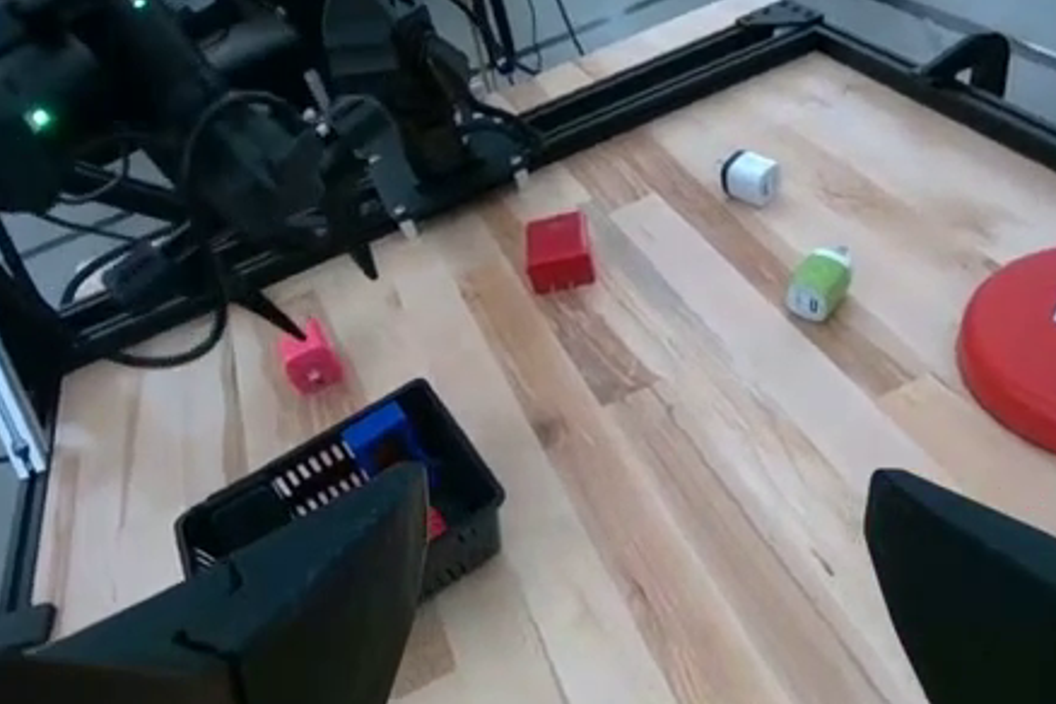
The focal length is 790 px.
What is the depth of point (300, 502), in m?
0.44
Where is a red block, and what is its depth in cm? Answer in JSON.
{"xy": [558, 261], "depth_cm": 55.4}
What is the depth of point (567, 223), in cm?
58.1
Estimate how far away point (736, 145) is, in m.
0.65
